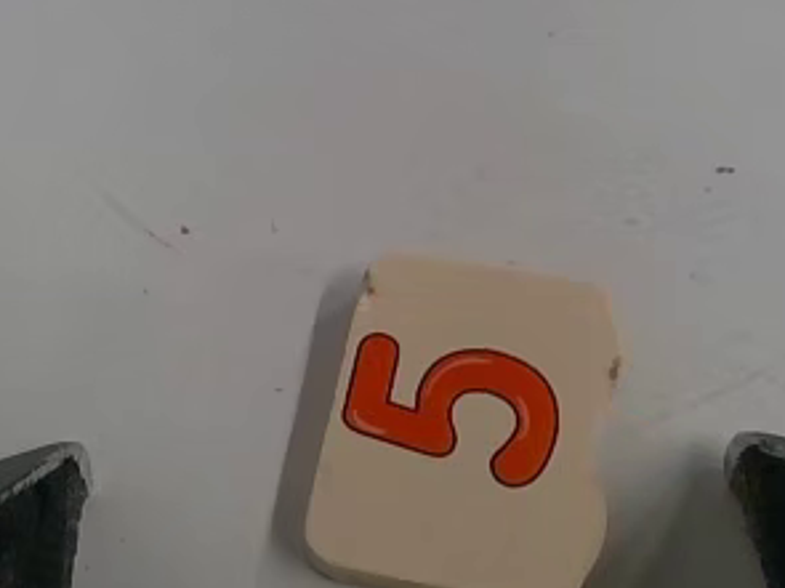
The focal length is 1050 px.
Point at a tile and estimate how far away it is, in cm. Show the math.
Location: (459, 493)
Endpoints: (334, 406), (595, 459)
Size in pixels = sqrt((595 - 334)^2 + (459 - 406)^2) = 266 px
Actual size ≈ 2.6 cm
Distance from the camera = focal length * actual size / size in pixels = 1050 * 2.6 / 266 = 10.3 cm
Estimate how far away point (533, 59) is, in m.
0.132
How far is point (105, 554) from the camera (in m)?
0.100
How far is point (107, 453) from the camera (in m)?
0.105
